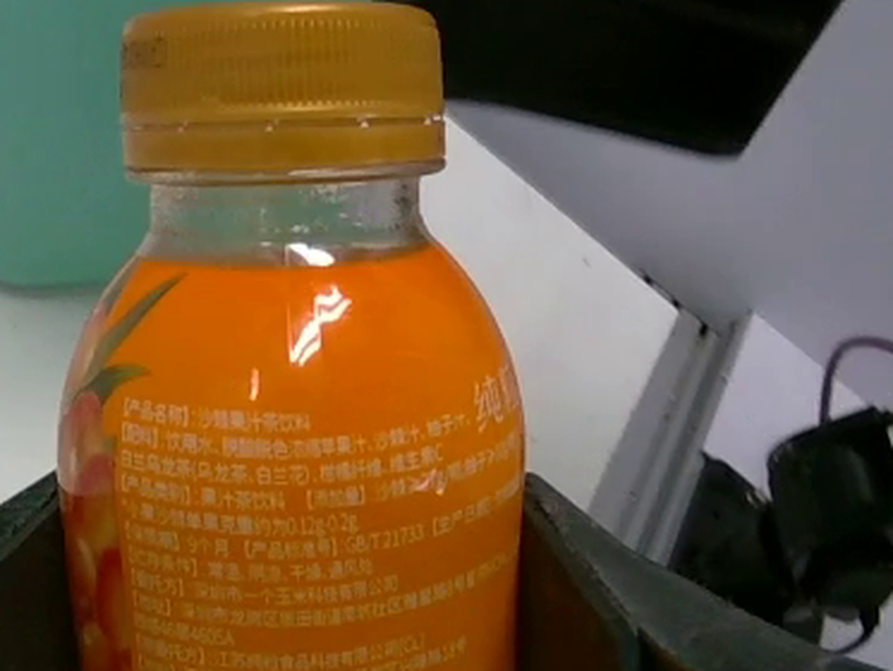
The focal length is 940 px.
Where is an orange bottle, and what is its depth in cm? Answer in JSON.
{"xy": [293, 521], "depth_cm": 10.1}
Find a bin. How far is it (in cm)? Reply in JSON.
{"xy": [29, 41], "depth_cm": 34.0}
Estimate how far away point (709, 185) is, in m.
0.719
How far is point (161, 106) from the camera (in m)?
0.107
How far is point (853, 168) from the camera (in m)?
0.665
